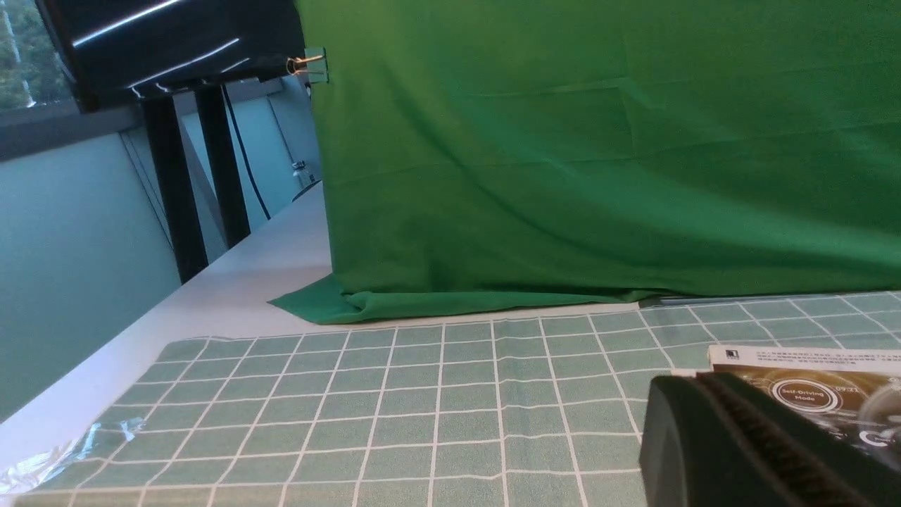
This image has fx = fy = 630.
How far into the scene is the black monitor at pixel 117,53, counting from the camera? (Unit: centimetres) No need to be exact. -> 85 cm
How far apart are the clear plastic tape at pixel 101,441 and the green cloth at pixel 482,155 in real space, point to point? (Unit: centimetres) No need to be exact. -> 43 cm
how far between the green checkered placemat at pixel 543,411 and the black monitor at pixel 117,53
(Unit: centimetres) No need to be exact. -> 74 cm
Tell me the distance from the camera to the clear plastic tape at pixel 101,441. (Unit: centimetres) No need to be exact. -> 51 cm
